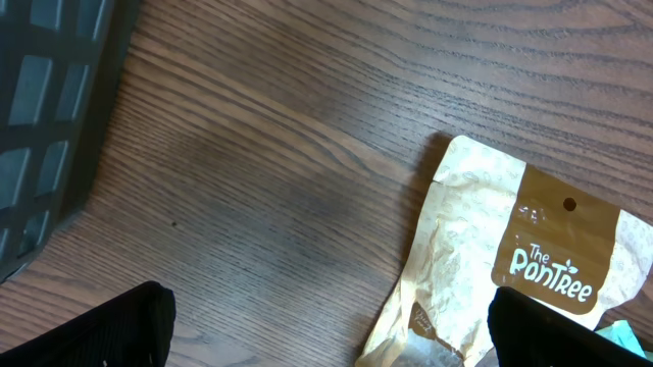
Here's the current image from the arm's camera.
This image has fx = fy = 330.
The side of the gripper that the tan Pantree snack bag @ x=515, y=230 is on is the right.
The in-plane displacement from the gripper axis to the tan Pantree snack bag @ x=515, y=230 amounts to 9.9 centimeters to the right and 2.6 centimeters down.
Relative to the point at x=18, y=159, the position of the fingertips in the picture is lower.
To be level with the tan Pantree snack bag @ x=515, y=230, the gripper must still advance 7.4 centimeters.
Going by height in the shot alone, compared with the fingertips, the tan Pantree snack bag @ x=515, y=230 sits higher.
